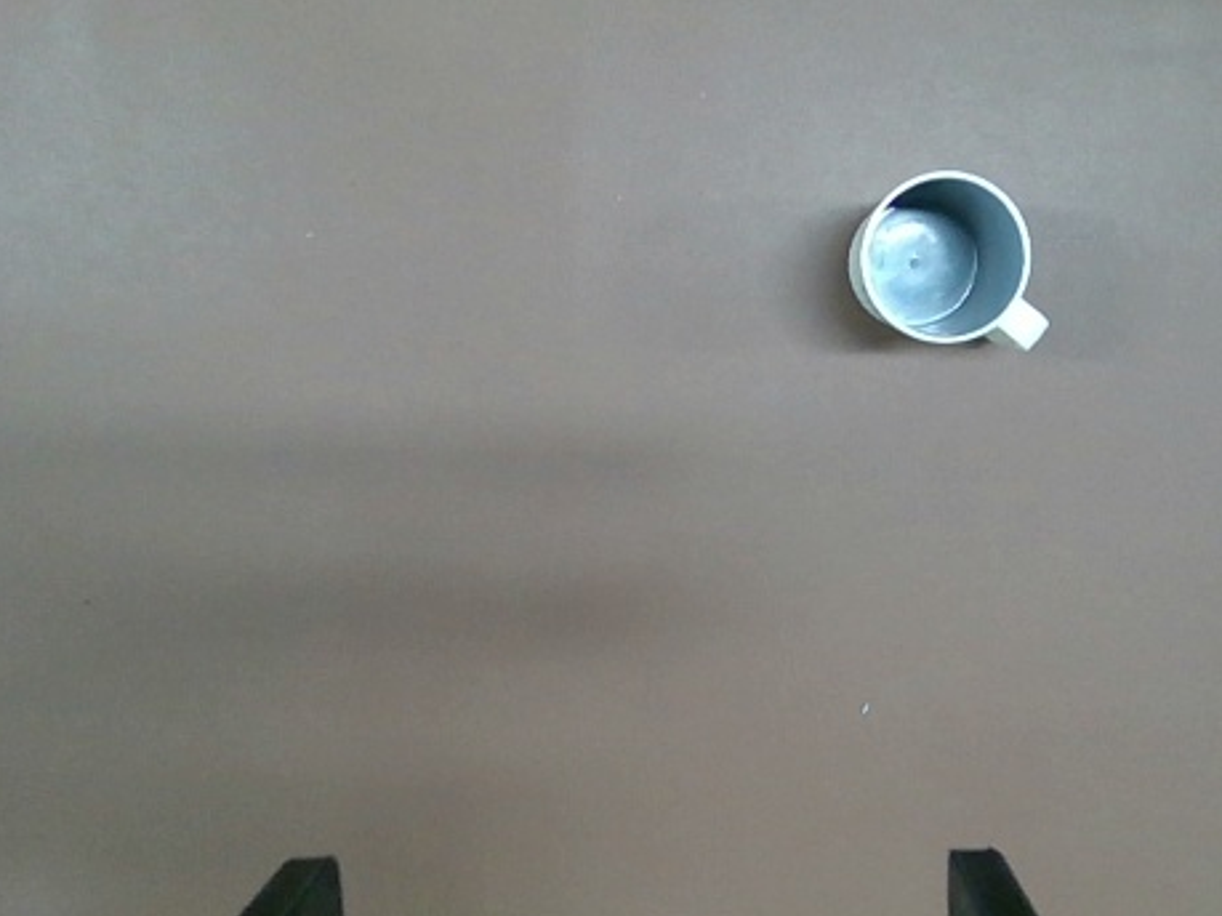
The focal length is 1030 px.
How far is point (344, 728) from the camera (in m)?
0.661
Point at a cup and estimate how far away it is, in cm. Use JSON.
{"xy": [938, 262], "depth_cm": 58.2}
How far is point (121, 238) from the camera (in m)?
0.601
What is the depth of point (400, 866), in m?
0.680
